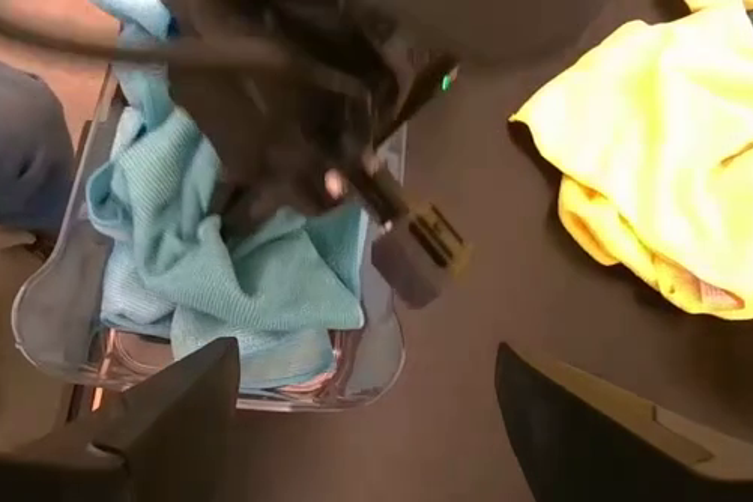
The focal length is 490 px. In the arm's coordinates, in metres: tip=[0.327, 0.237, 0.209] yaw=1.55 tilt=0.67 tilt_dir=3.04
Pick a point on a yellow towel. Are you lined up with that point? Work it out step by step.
Yellow towel: at (660, 119)
Going straight down, the gripper lands at: (324, 402)
Error right in the picture ≈ 0.247 m
Error up in the picture ≈ 0.203 m
Picture right, in the arm's axes = (cos(yaw), sin(yaw)) = (cos(1.55), sin(1.55)) = (0.021, 1.000)
Picture up, in the arm's axes = (-sin(yaw), cos(yaw)) = (-1.000, 0.021)
Move = error right × picture right + error up × picture up = 0.247 × (0.021, 1.000) + 0.203 × (-1.000, 0.021) = (-0.198, 0.251) m
Target = tip + move = (0.327, 0.237) + (-0.198, 0.251) = (0.129, 0.488) m
Distance to move = √((-0.198)² + 0.251²) = 0.320 m
Lined up (within 0.02 m)? 0.320 ≥ 0.02, so no
